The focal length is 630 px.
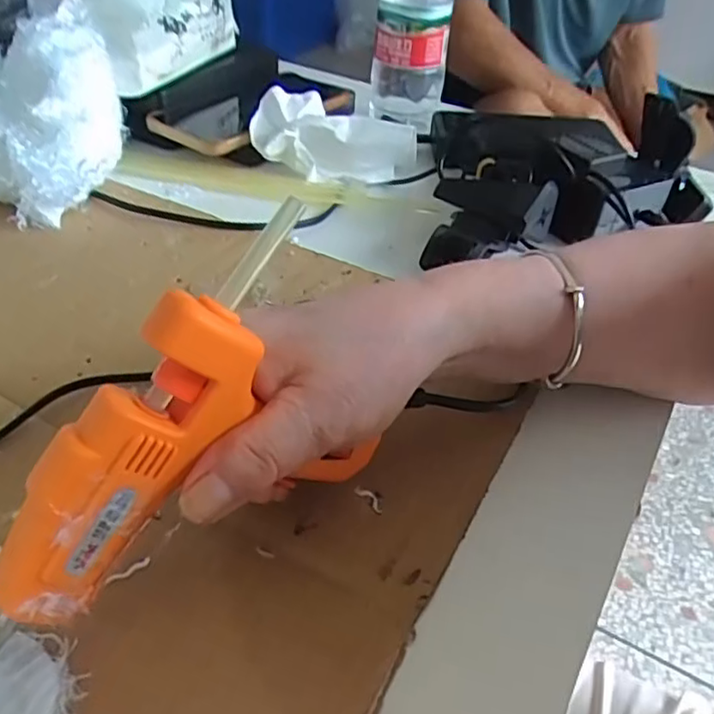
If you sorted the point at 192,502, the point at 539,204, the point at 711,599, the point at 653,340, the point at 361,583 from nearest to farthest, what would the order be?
the point at 192,502 < the point at 361,583 < the point at 653,340 < the point at 539,204 < the point at 711,599

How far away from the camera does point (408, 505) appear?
0.26m

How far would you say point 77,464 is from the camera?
0.18 meters

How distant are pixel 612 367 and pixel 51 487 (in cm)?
23.2

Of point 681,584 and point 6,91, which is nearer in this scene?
point 6,91

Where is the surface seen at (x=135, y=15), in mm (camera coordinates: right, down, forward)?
(-165, -254, 472)

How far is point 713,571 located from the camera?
1138mm

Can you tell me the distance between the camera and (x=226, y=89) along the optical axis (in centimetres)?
58.4

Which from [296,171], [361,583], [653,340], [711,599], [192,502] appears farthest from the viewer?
[711,599]

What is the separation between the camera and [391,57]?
54.5 cm

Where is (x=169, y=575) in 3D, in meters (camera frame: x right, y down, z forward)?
(-0.069, 0.080, 0.232)

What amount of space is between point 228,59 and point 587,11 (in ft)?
2.42

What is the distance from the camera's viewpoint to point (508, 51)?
34.87 inches

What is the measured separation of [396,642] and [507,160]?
13.14 inches

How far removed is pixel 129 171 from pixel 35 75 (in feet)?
0.32

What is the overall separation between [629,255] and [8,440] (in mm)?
290

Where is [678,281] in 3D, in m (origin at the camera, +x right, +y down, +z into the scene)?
(0.146, -0.035, 0.289)

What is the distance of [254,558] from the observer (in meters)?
0.24

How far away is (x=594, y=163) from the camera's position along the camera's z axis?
0.42 meters

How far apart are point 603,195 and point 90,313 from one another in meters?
0.32

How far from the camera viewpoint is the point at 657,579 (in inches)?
43.96

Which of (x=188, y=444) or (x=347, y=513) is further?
(x=347, y=513)

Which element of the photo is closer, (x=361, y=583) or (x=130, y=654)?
(x=130, y=654)
